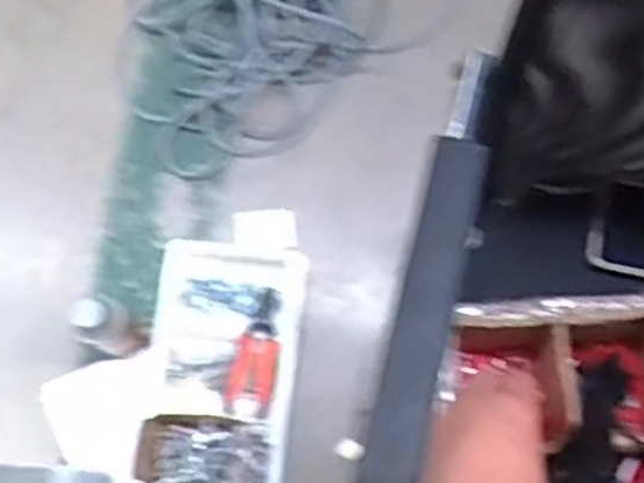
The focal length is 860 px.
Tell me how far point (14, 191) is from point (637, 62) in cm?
82.2

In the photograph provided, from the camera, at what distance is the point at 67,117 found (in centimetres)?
115.4

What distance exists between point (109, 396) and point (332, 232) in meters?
0.363

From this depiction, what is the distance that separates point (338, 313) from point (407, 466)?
0.690 metres

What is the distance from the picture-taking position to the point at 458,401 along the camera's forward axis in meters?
0.509

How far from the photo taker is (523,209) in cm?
74.0

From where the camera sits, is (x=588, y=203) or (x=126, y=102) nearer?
(x=588, y=203)

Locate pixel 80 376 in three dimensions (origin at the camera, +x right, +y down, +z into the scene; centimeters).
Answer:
(-29.7, 16.6, 104.9)

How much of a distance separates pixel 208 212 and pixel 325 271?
0.180m

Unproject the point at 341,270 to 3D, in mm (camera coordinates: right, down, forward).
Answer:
(27, 39, 1155)

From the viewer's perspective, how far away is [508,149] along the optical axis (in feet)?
2.359

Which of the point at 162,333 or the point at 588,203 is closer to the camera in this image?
the point at 588,203

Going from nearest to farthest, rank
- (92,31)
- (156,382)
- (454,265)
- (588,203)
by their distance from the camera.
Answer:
(454,265) < (588,203) < (156,382) < (92,31)

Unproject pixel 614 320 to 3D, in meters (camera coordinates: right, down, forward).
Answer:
(0.207, 0.056, 0.614)

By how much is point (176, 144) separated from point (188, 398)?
1.089ft

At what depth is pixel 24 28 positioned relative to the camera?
3.897 ft

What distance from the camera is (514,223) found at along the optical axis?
76.1cm

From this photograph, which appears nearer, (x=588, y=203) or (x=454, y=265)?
(x=454, y=265)

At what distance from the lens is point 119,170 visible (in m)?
1.122

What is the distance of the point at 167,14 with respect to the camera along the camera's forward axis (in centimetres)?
115.6

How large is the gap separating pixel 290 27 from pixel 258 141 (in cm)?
16.2

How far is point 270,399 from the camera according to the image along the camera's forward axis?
1019 mm

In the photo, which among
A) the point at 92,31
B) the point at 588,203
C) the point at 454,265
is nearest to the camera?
the point at 454,265
